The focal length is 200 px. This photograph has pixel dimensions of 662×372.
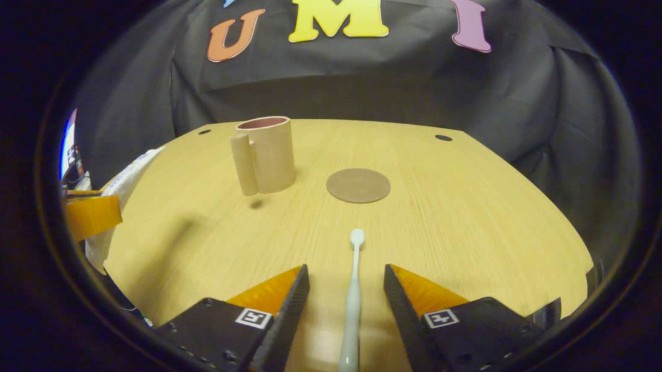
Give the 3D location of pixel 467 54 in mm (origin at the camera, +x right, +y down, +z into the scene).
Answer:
(435, -495, 370)

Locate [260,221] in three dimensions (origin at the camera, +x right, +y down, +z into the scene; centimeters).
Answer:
(-8.1, 4.6, 20.8)

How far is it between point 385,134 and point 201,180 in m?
0.458

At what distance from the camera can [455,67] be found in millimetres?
422

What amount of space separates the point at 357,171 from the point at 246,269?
0.747ft

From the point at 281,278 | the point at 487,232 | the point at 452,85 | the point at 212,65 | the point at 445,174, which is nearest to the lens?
the point at 281,278

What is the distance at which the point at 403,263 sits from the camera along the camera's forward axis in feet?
0.498

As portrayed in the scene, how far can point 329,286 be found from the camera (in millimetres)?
138

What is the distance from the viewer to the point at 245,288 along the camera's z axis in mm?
132

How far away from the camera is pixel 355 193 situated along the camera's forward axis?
253mm

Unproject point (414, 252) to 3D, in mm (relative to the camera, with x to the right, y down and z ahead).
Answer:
(78, 72, 161)

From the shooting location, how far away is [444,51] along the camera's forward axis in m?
0.397

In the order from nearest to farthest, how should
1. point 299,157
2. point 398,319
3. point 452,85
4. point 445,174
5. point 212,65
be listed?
point 398,319 → point 445,174 → point 299,157 → point 452,85 → point 212,65

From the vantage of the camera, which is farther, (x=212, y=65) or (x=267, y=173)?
(x=212, y=65)

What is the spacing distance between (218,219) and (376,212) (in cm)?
19.3

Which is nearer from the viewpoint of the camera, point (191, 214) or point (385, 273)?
point (385, 273)

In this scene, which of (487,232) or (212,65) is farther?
(212,65)

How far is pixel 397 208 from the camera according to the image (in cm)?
22.2

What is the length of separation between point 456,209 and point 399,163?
15.6 centimetres

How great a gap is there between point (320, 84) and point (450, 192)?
0.582 m

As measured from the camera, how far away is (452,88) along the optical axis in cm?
47.6

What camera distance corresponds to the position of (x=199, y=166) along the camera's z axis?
0.350 metres

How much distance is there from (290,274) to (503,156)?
837 millimetres
